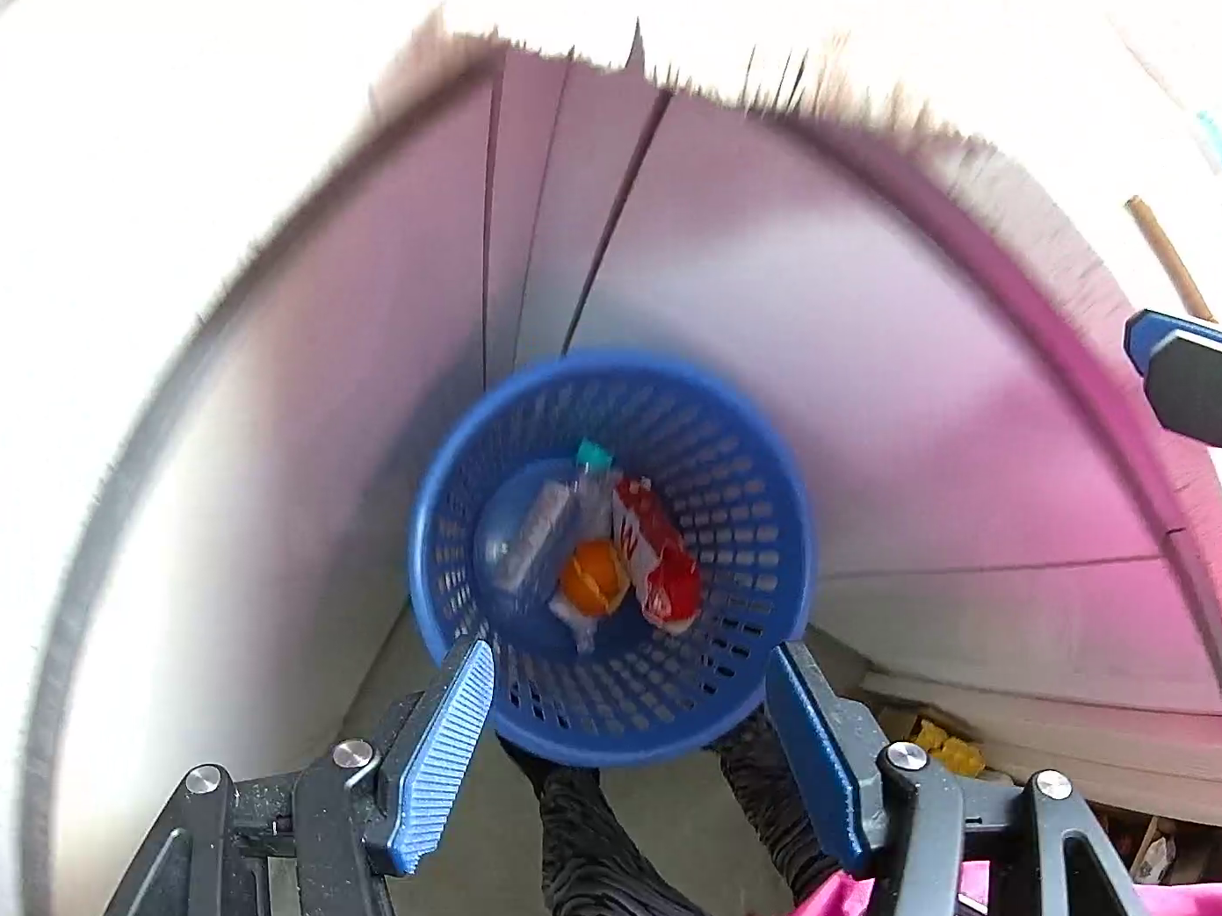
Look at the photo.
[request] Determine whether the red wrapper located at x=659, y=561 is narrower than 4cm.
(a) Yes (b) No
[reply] b
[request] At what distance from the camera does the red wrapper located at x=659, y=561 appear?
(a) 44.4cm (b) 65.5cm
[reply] a
